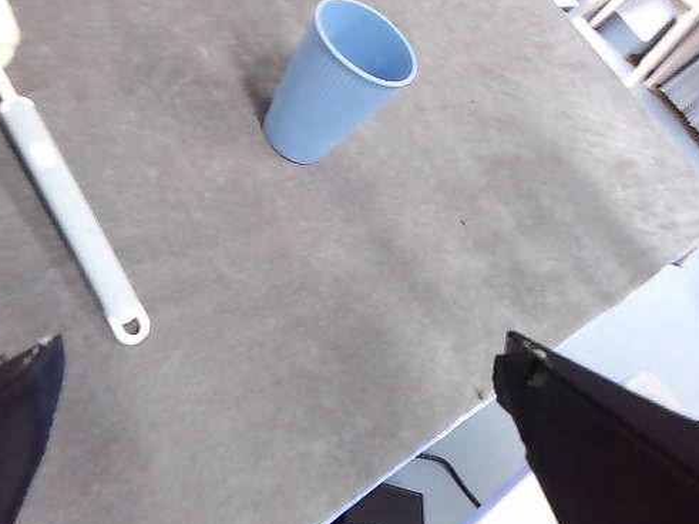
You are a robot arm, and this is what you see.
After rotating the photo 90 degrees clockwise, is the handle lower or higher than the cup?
Higher.

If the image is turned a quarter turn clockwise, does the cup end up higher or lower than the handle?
Lower.

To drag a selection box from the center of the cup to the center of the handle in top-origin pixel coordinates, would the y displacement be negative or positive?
Positive.

